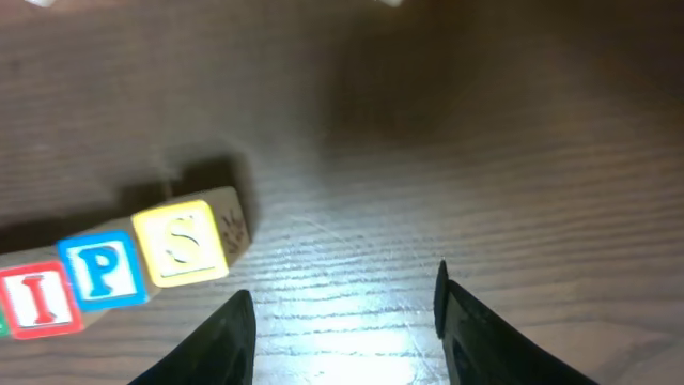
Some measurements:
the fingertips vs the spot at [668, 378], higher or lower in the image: Higher
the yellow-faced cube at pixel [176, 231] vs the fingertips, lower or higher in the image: Higher
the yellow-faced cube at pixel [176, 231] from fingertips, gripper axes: Left 2.4in / up 0.2in / forward 1.5in
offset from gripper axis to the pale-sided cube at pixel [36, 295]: Left 4.7in / down 0.9in
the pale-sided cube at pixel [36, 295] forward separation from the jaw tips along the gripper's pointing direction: 1.3in
